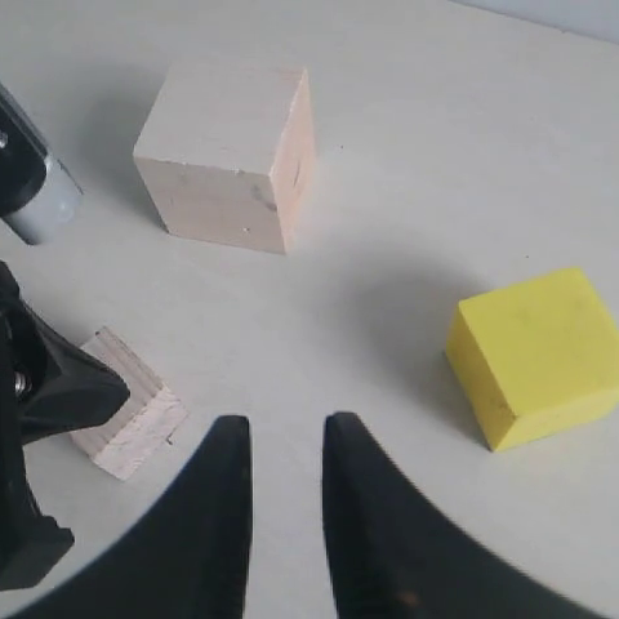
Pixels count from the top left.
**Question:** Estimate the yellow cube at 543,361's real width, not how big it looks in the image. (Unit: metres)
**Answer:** around 0.079 m

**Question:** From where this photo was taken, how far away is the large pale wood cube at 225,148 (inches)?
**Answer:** around 13.4 in

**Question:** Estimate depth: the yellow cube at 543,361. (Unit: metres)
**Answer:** around 0.284 m

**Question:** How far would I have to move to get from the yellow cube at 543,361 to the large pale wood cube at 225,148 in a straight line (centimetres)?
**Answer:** around 19.0 cm

